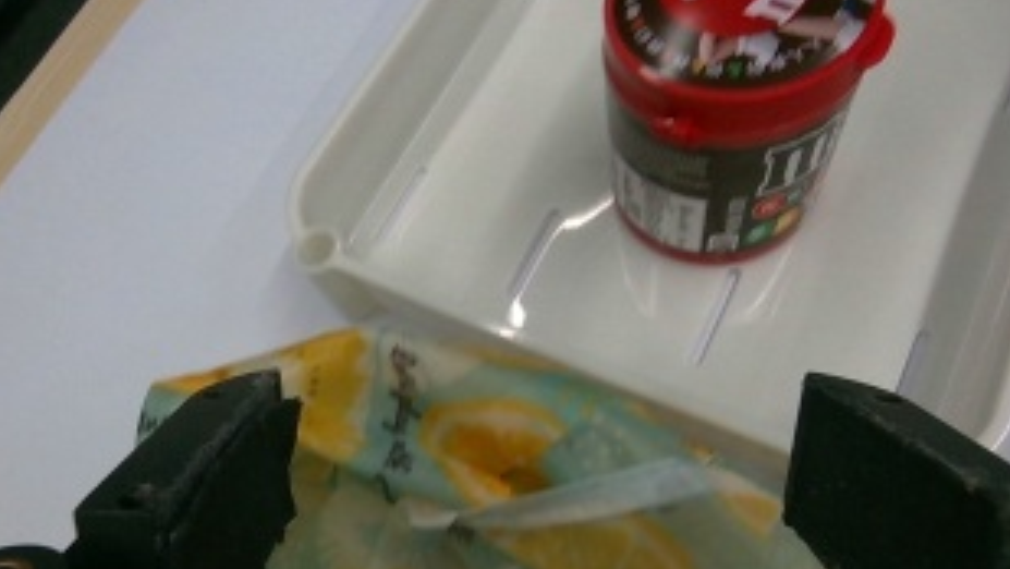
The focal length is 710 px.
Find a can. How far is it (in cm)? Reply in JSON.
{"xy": [740, 53], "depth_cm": 16.2}
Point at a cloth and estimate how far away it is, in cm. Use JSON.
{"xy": [469, 501], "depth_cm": 14.4}
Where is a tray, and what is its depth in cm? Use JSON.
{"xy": [459, 230], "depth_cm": 25.9}
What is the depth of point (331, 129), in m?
0.242
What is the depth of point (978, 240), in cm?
21.1
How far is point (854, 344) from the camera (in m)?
0.210
